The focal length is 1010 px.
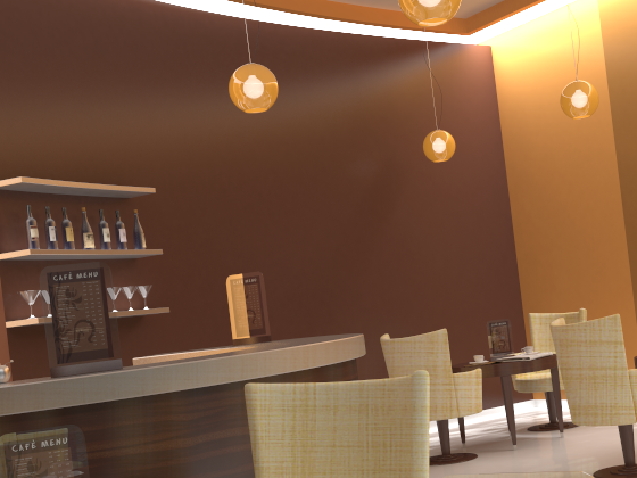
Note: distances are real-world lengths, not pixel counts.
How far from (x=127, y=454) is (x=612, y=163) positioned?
259 inches

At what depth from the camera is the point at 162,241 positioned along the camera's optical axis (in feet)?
25.6

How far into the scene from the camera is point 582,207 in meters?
9.48

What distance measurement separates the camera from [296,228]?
348 inches

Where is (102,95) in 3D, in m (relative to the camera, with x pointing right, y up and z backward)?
(-1.54, 1.03, -7.54)

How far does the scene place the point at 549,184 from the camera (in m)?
9.85

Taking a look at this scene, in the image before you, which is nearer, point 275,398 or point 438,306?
point 275,398

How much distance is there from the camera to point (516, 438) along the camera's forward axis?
8.27 metres

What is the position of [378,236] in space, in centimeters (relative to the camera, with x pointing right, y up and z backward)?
(56, 3, -941)

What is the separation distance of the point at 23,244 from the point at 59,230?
35 centimetres

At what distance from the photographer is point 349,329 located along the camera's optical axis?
906 centimetres

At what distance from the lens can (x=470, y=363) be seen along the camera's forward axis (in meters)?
7.93

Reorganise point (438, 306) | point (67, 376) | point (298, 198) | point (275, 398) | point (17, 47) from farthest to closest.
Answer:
1. point (438, 306)
2. point (298, 198)
3. point (17, 47)
4. point (67, 376)
5. point (275, 398)

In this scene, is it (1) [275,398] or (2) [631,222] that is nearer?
(1) [275,398]

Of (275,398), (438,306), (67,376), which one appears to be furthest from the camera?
(438,306)

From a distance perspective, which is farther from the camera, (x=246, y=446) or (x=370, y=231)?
(x=370, y=231)

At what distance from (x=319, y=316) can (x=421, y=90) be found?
2593mm

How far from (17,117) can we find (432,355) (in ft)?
10.7

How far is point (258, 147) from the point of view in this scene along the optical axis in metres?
8.69

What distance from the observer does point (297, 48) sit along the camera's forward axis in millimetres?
9125

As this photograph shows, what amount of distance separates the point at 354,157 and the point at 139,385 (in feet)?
19.4

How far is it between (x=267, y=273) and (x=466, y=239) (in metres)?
2.41

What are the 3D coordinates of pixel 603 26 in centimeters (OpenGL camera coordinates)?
(260, 194, -915)
